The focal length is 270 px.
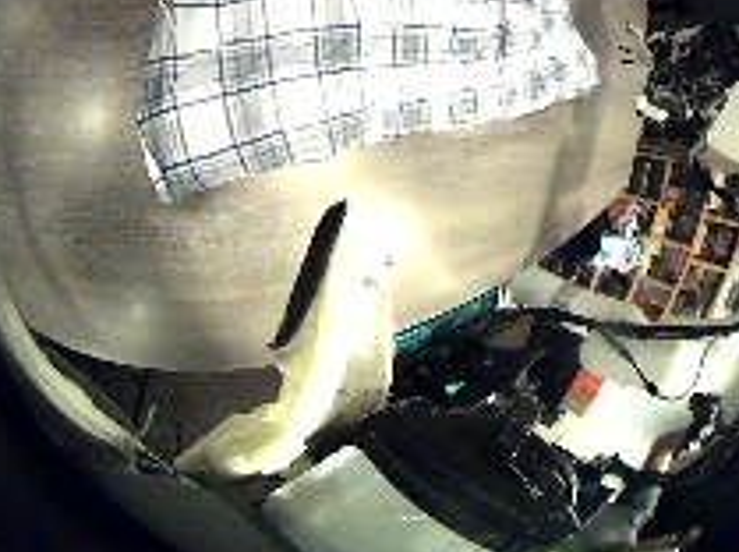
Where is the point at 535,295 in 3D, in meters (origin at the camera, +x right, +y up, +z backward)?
(0.348, -0.071, -0.546)

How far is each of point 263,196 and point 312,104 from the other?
0.088 meters

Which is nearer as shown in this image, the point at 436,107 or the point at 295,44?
the point at 295,44

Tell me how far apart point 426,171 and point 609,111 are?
1.805 feet

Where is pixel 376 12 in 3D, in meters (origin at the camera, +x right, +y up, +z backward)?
(-0.006, 0.176, -0.125)

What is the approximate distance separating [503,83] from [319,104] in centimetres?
20.4

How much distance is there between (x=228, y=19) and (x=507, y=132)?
1.056 ft

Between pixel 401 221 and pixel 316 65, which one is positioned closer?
pixel 316 65

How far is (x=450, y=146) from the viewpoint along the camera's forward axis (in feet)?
0.826

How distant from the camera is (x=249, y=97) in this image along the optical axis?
135 millimetres

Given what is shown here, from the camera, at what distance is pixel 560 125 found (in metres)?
0.311

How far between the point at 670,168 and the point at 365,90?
2499 millimetres

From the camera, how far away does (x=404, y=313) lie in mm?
362

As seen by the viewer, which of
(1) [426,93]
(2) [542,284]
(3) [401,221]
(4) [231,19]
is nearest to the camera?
(4) [231,19]

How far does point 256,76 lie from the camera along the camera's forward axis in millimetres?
129

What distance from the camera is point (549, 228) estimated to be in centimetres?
44.0

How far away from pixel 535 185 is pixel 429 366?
42.0cm

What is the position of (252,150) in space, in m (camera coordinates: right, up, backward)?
(-0.078, 0.071, -0.156)

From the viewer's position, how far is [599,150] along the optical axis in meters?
0.413

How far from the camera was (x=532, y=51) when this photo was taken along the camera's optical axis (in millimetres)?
191

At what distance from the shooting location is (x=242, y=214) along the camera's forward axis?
21.2cm

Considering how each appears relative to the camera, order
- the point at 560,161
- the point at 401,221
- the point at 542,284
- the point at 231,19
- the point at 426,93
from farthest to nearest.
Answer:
the point at 542,284
the point at 560,161
the point at 401,221
the point at 426,93
the point at 231,19

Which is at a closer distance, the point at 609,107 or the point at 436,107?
the point at 436,107
